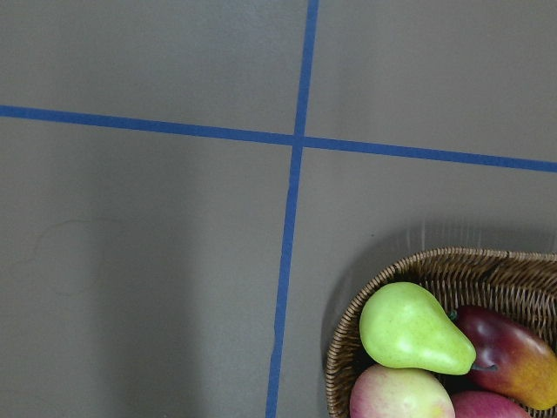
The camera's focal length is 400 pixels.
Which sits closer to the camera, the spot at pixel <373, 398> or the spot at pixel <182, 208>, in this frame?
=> the spot at pixel <373, 398>
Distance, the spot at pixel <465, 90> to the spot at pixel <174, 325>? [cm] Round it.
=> ~36 cm
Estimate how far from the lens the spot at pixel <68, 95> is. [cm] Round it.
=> ~36 cm
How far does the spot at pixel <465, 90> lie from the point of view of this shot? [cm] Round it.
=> ~39 cm
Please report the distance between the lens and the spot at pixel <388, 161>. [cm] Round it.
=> ~39 cm
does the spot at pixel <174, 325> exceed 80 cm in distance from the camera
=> no
